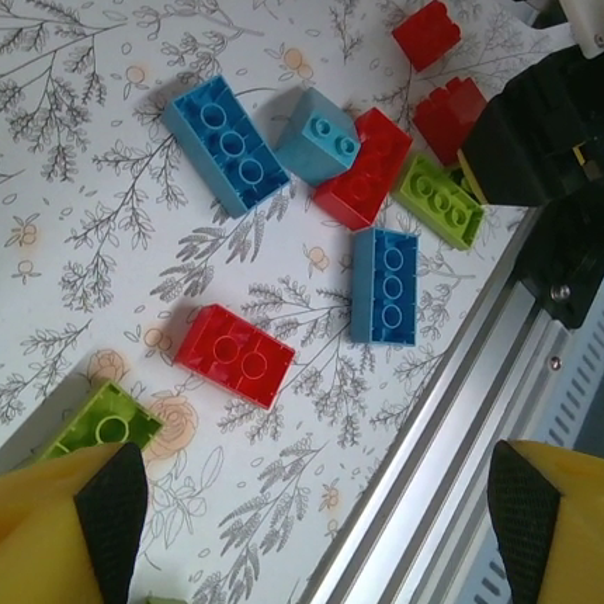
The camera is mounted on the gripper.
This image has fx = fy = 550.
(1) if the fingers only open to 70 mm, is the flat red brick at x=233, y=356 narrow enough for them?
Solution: Yes.
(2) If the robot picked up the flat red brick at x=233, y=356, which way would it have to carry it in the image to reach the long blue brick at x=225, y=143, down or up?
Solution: Up.
